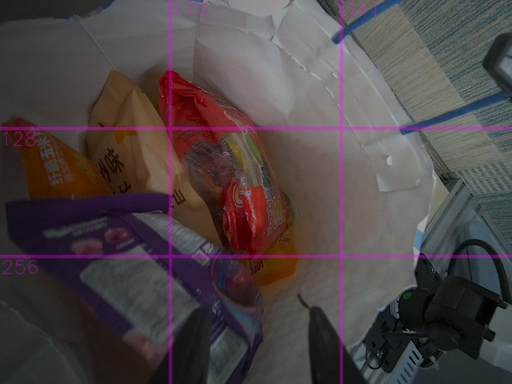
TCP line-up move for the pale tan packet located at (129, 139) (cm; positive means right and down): (-10.5, 0.0)
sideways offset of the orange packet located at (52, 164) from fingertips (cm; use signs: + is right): -14.7
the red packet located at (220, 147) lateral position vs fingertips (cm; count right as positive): -3.0
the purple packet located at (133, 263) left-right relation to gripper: left
